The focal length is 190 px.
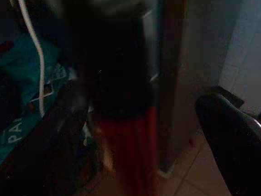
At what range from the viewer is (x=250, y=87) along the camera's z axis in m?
0.948

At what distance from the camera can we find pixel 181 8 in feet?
1.110

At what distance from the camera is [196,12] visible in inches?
15.26

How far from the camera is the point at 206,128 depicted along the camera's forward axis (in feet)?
0.300

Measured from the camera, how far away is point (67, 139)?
0.069 m

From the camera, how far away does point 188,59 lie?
453 mm

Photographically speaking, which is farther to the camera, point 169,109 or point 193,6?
point 169,109

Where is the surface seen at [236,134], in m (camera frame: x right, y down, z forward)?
(0.039, 0.013, 0.069)

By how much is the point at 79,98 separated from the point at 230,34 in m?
0.859

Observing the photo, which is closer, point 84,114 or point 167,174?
point 84,114

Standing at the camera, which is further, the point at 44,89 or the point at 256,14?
the point at 256,14

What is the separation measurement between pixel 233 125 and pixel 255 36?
0.949m

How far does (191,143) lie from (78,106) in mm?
910

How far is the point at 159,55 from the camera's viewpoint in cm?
41.7

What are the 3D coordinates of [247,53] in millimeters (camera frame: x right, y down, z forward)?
(553, -211, 873)

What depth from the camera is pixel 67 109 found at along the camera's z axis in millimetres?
73
